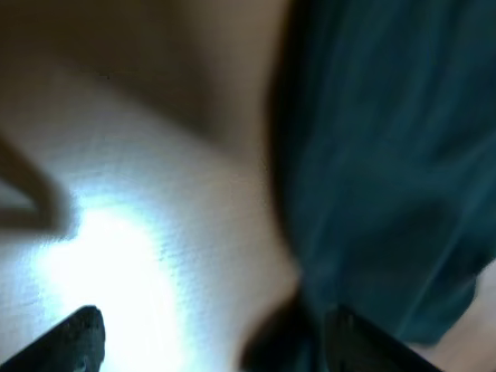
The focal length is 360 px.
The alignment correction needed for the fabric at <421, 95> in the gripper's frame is 9 centimetres to the right and 4 centimetres up.
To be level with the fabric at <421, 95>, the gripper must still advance 10 centimetres.
